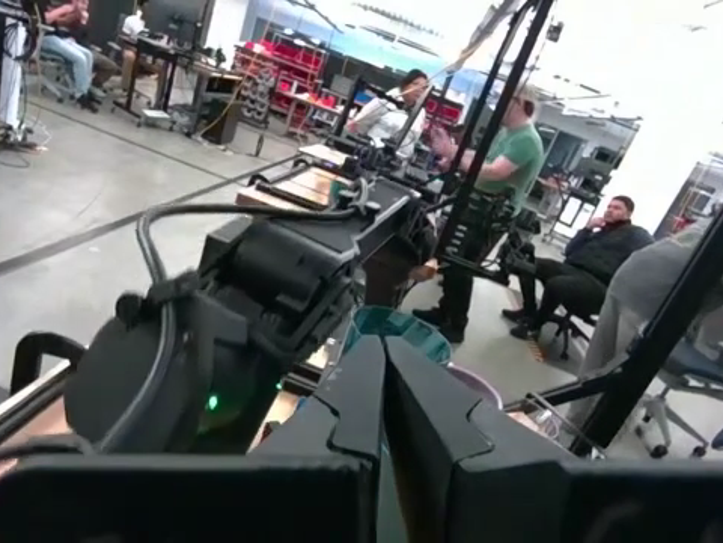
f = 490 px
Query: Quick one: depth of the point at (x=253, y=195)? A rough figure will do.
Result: 6 feet
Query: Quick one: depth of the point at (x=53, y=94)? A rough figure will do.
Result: 17 feet
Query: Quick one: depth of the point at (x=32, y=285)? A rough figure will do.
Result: 7 feet
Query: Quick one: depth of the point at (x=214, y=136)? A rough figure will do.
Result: 19 feet
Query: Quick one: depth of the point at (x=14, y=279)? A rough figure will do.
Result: 7 feet
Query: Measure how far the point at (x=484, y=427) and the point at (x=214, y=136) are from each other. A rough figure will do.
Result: 20 feet
